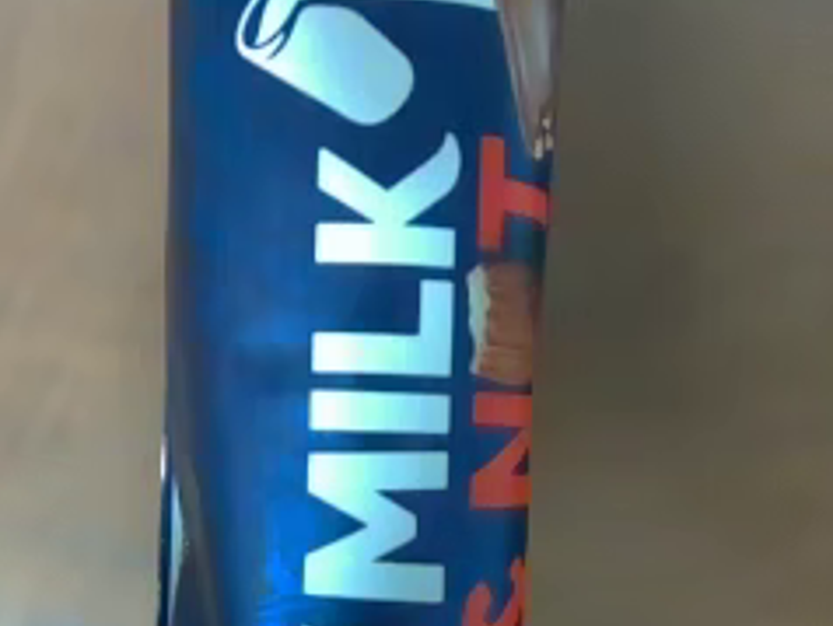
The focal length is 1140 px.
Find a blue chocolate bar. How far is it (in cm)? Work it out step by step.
Pixel: (365, 12)
Edge pixels: (168, 407), (529, 416)
Apparent size = √((529 - 168)² + (416 - 407)²) = 361 px
True size ≈ 2.5 cm
Depth = focal length × true size / apparent size = 1140 × 2.5 / 361 = 7.9 cm
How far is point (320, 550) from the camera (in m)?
0.07
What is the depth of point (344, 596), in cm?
7.4
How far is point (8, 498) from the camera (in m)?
0.18
